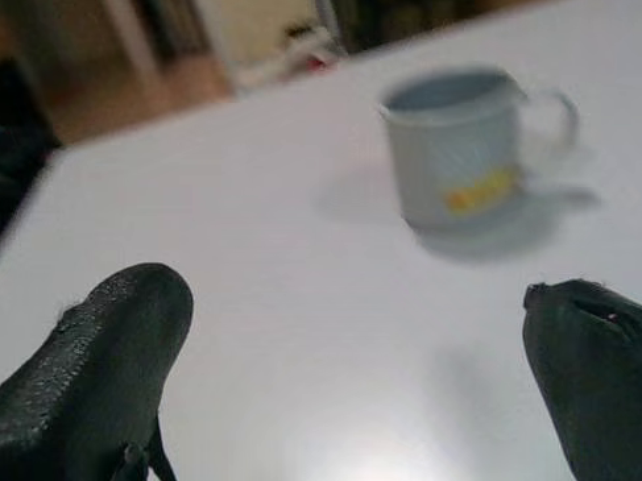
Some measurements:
point (564, 287) distance from lens - 4 in
sensor-to-point (450, 414) distance - 9 in
point (413, 195) camera depth - 13 in
less depth (point (365, 392) vs point (585, 444)) - point (585, 444)
